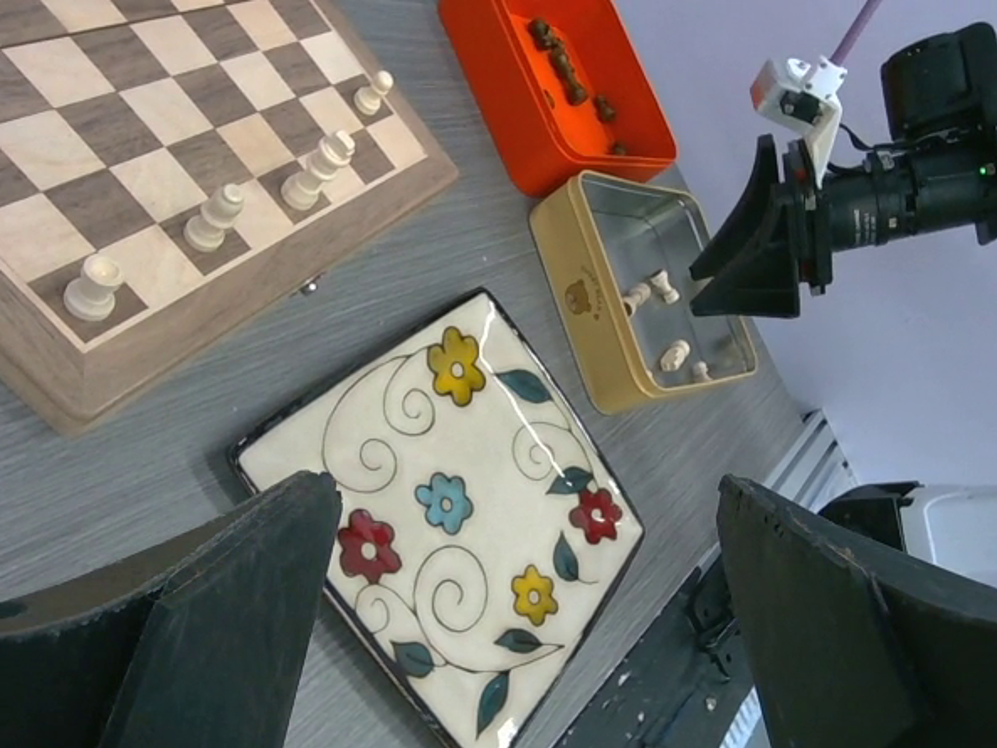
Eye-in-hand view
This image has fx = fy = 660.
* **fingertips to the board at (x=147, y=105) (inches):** 11.5
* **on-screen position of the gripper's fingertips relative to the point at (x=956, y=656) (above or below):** above
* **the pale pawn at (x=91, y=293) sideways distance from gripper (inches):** left by 6.7
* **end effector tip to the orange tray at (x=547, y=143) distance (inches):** 16.2
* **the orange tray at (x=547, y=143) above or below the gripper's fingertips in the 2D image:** above
